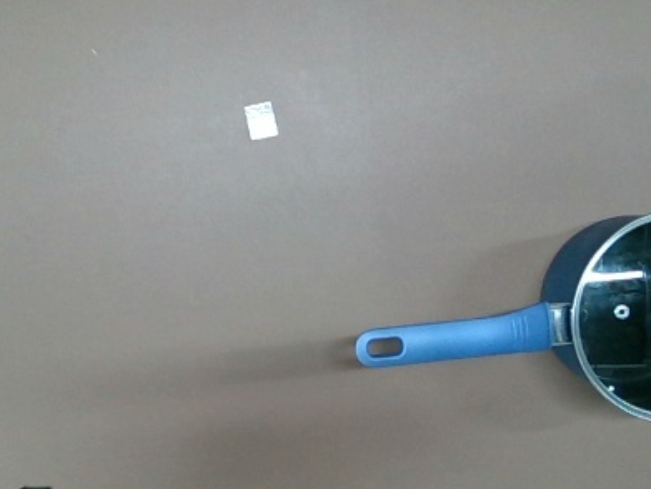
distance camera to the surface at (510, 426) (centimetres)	61
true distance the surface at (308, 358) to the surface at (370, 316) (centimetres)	7
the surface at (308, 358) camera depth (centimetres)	59
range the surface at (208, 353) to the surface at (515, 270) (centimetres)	29
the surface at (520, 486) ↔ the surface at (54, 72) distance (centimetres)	57
